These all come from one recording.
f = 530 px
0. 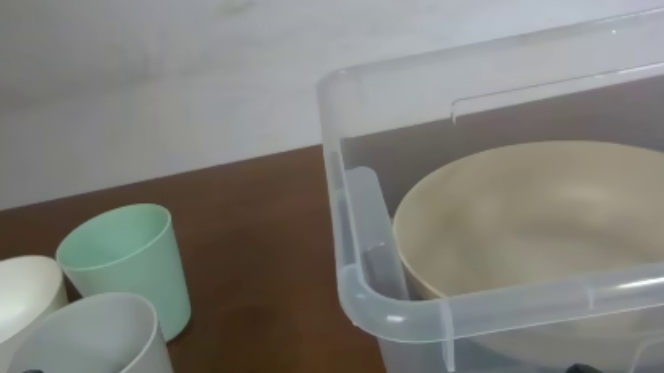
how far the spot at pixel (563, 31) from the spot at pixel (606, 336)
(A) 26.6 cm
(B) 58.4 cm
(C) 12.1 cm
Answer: (A)
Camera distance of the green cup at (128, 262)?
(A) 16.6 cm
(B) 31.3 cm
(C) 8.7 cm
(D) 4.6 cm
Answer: (B)
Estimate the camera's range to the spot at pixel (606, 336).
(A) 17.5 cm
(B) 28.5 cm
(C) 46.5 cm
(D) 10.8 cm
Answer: (A)
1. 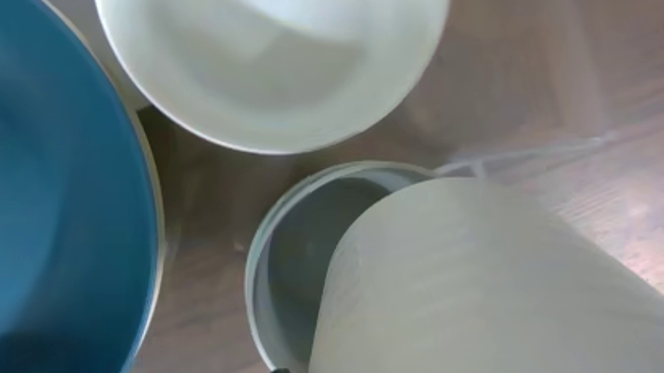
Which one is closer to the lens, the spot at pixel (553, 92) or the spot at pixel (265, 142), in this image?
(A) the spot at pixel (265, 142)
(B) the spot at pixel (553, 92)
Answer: (A)
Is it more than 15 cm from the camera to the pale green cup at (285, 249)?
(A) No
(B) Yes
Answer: (B)
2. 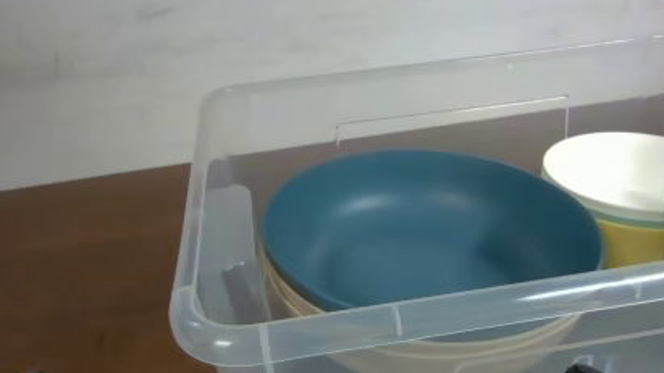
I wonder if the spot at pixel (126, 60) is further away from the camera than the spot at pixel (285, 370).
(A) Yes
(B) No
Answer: (A)
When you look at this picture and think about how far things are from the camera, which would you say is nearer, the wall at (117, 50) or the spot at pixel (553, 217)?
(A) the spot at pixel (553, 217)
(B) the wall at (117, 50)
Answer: (A)
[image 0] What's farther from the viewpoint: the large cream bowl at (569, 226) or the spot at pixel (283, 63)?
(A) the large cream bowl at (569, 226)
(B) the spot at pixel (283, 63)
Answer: (B)
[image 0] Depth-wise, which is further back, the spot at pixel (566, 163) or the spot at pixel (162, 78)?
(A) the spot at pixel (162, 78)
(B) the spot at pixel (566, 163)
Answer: (A)
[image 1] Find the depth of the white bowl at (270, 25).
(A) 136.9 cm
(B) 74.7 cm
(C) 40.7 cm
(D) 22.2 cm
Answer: (D)
